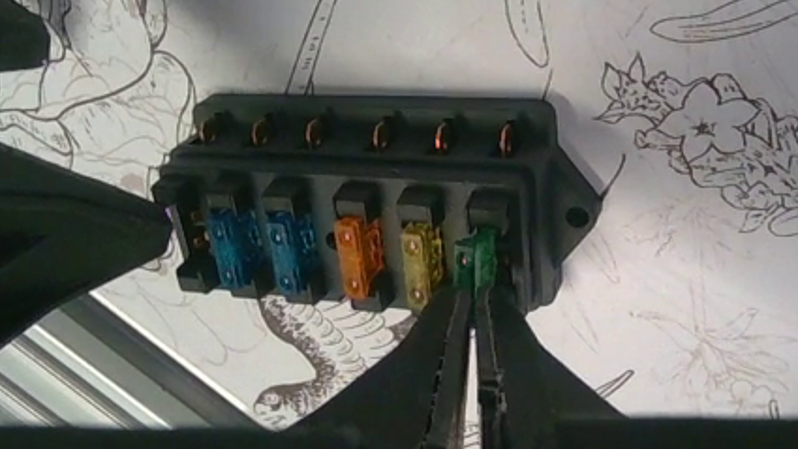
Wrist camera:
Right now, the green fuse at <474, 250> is 0.011 m from the gripper tips.
